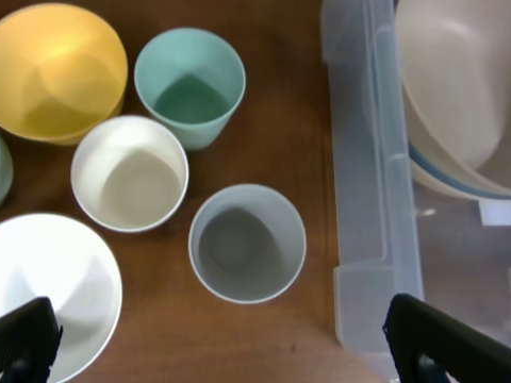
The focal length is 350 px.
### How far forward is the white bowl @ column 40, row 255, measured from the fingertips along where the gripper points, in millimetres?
158 millimetres

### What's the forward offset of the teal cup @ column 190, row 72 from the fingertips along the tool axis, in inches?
9 inches

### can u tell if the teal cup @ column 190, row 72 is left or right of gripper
Left

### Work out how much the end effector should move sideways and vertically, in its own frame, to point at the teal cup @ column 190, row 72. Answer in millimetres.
30 millimetres to the left, then 34 millimetres up

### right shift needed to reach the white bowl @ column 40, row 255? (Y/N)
N

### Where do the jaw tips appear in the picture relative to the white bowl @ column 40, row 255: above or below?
Below

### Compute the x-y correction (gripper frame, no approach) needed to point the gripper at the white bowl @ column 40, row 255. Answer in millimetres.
150 millimetres to the left, then 97 millimetres down

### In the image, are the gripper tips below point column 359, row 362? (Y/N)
N

